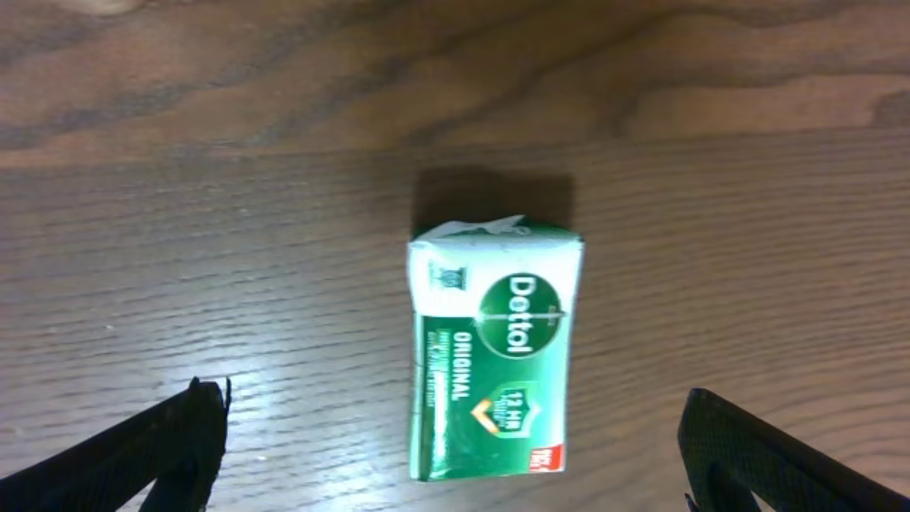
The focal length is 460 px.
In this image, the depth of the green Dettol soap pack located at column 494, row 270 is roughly 14.3 centimeters.
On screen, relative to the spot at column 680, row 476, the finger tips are higher.
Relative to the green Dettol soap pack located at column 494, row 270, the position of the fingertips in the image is lower.
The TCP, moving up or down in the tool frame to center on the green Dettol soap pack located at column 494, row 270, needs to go 0.7 centimeters up.
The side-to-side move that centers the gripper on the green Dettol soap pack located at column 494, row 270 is 1.3 centimeters to the right.
